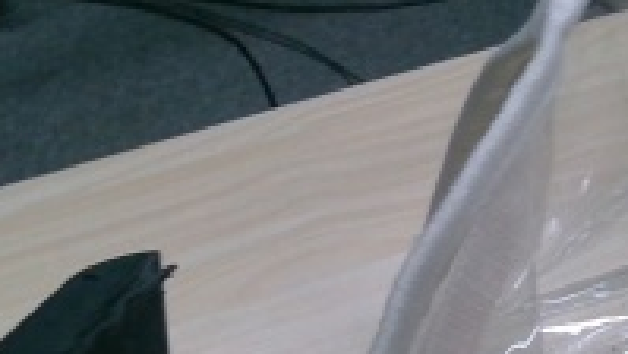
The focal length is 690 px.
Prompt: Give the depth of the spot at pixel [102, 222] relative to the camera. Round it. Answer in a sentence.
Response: The spot at pixel [102, 222] sits 36 centimetres from the camera.

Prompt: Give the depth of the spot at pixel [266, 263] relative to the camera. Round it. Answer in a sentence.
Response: The spot at pixel [266, 263] sits 34 centimetres from the camera.

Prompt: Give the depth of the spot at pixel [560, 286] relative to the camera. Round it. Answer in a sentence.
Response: The spot at pixel [560, 286] sits 31 centimetres from the camera.

